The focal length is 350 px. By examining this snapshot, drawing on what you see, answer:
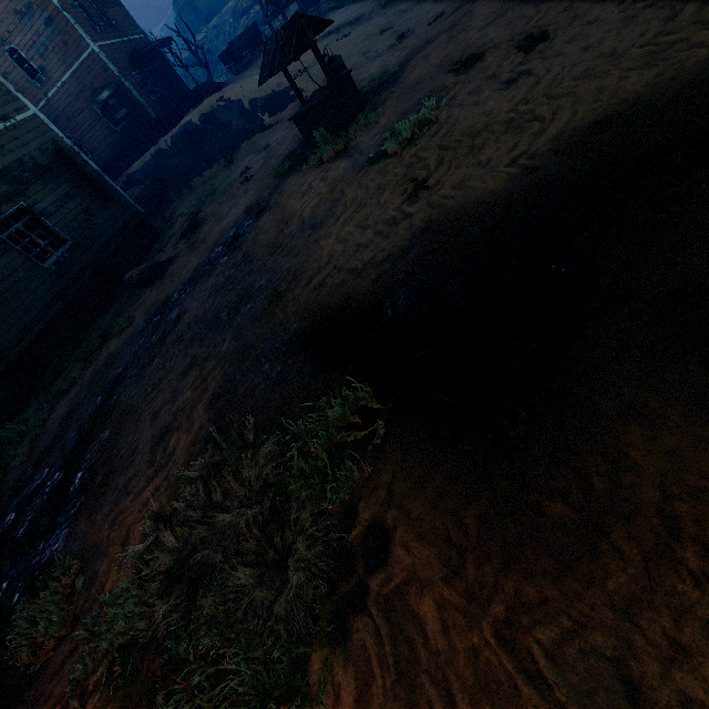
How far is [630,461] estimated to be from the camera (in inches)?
69.4

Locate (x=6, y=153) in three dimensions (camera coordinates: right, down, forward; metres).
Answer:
(-10.42, -6.01, 10.60)

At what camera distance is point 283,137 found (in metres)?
13.4

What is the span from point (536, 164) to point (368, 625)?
167 inches

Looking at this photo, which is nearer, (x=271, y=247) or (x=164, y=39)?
(x=271, y=247)

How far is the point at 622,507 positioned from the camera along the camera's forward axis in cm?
167

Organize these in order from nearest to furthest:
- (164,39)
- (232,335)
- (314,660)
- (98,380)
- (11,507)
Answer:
(314,660) < (232,335) < (11,507) < (98,380) < (164,39)

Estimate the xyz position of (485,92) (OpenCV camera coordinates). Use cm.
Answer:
(201, -402, 543)

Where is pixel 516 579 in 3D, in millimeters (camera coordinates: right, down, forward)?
(777, 1079, 1696)

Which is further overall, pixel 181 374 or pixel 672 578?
pixel 181 374

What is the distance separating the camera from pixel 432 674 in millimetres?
1688

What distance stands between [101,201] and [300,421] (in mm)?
14437

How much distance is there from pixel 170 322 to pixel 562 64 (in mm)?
7674

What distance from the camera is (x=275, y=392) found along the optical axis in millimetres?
3660

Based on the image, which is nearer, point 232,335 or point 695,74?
point 695,74

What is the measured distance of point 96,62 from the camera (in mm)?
20125

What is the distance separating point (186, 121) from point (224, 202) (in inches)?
401

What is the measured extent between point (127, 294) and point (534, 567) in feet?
41.6

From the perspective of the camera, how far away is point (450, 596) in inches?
71.2

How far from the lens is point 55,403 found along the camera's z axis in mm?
8016

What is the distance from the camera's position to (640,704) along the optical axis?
1.32m

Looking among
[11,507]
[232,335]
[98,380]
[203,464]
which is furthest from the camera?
[98,380]

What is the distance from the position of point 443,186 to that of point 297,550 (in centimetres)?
424
